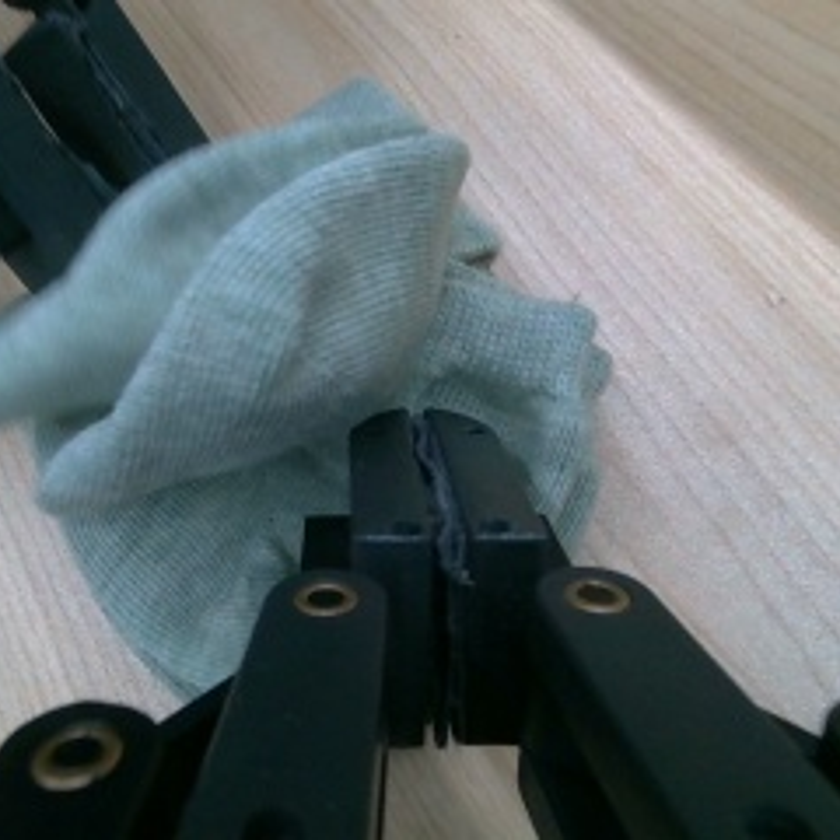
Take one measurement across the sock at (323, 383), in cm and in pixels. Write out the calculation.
Real size ≈ 6.5 cm
Opposite edges: (75, 546), (491, 274)
Size in pixels = √((491 − 75)² + (546 − 274)²) = 497 px
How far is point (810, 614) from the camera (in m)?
0.102
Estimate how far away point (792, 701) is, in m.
0.099
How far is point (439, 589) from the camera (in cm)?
7.1
